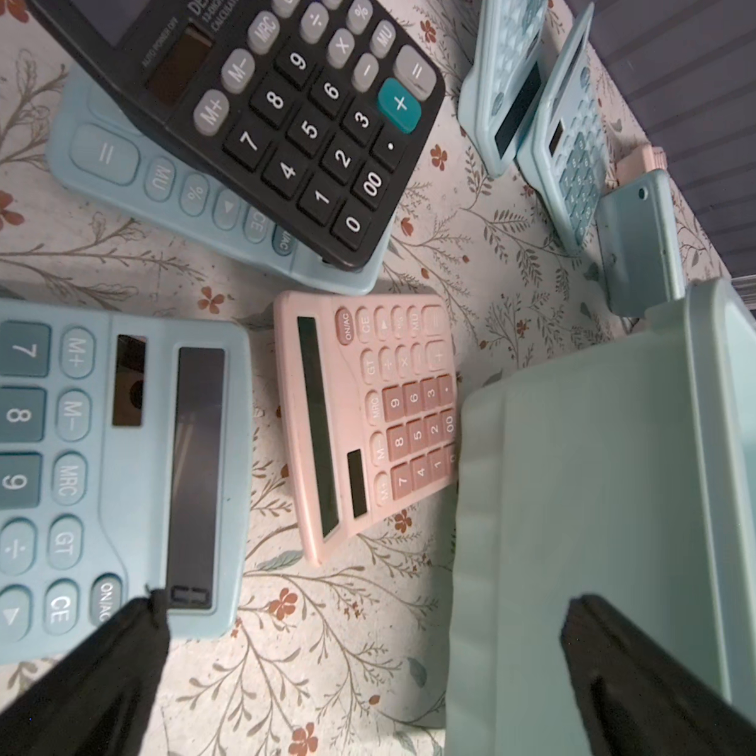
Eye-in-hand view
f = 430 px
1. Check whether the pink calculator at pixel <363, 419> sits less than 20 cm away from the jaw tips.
yes
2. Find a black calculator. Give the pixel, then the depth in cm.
<278, 111>, 17.3 cm
